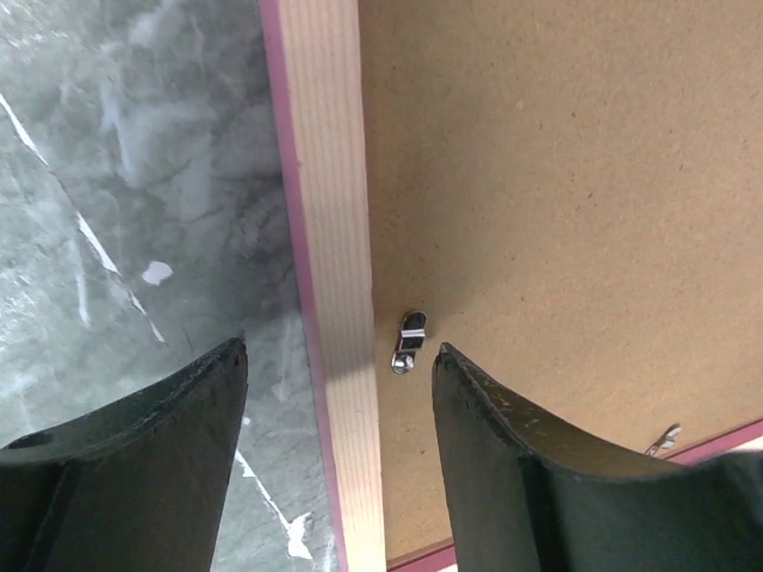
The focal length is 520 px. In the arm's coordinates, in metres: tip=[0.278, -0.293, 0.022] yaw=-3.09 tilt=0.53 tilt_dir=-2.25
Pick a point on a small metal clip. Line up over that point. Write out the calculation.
Small metal clip: at (411, 324)
Spot straight below the gripper: (338, 349)
Offset right in the picture ≈ 0.023 m
Offset up in the picture ≈ 0.004 m
Picture right, in the arm's axes = (cos(yaw), sin(yaw)) = (cos(-3.09), sin(-3.09)) = (-0.999, -0.052)
Picture up, in the arm's axes = (-sin(yaw), cos(yaw)) = (0.052, -0.999)
Move = offset right × picture right + offset up × picture up = 0.023 × (-0.999, -0.052) + 0.004 × (0.052, -0.999) = (-0.023, -0.005) m
New position = tip + move = (0.278, -0.293) + (-0.023, -0.005) = (0.255, -0.298) m
Length of the move = √((-0.023)² + (-0.005)²) = 0.024 m
Lined up to begin with (within 0.02 m)? 0.024 ≥ 0.02, so no
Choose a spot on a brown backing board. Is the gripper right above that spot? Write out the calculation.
Brown backing board: at (619, 142)
Spot straight below the gripper: (338, 349)
Offset right in the picture ≈ 0.085 m
Offset up in the picture ≈ 0.054 m
Picture right, in the arm's axes = (cos(yaw), sin(yaw)) = (cos(-3.09), sin(-3.09)) = (-0.999, -0.052)
Picture up, in the arm's axes = (-sin(yaw), cos(yaw)) = (0.052, -0.999)
Move = offset right × picture right + offset up × picture up = 0.085 × (-0.999, -0.052) + 0.054 × (0.052, -0.999) = (-0.082, -0.058) m
New position = tip + move = (0.278, -0.293) + (-0.082, -0.058) = (0.196, -0.351) m
Length of the move = √((-0.082)² + (-0.058)²) = 0.100 m
Lined up (within 0.02 m)? 0.100 ≥ 0.02, so no
